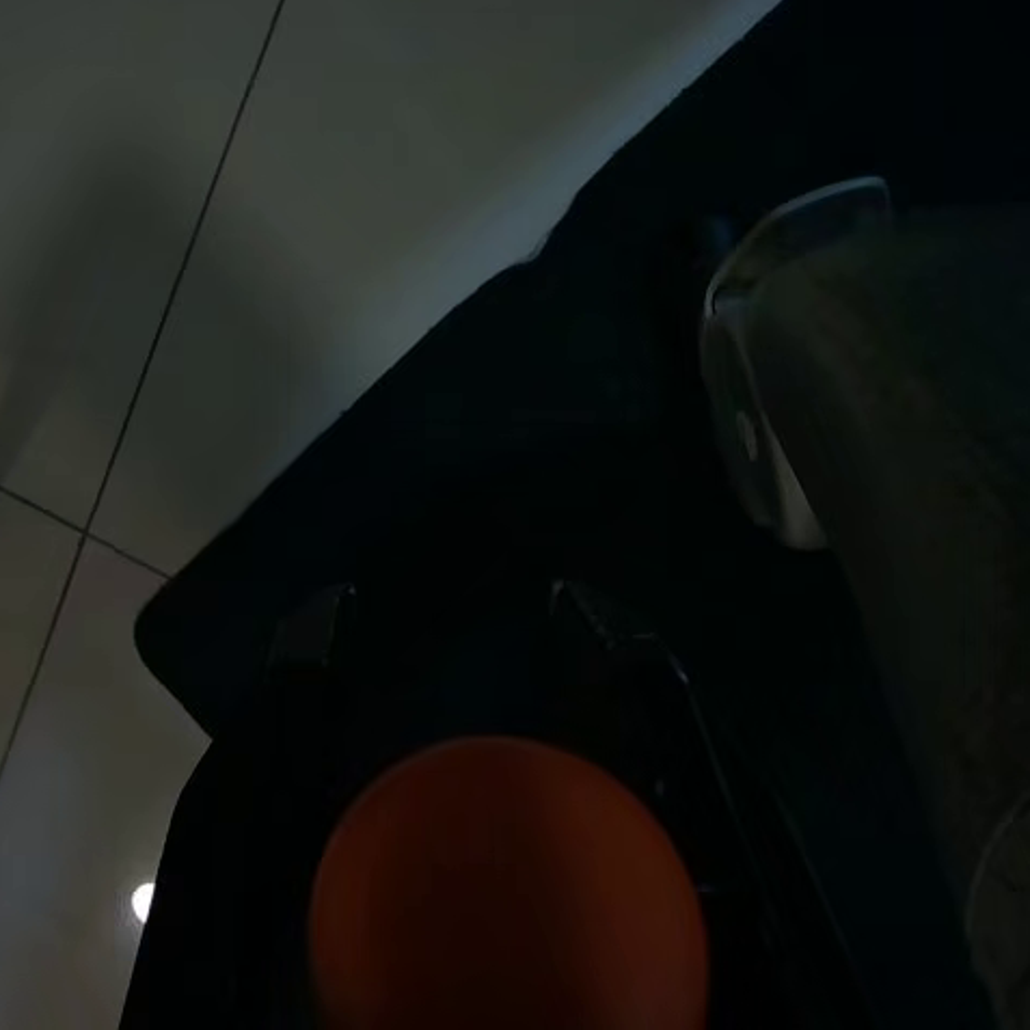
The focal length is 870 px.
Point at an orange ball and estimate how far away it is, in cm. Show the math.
Pixel: (499, 890)
Edges: (316, 884), (692, 884)
Size in the image = 692 - 316 = 376 px
Actual size ~ 2.8 cm
Depth = focal length * actual size / size in the image = 870 * 2.8 / 376 = 6.5 cm
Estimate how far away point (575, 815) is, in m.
0.066
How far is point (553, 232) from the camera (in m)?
0.509
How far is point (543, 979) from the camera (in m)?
0.061
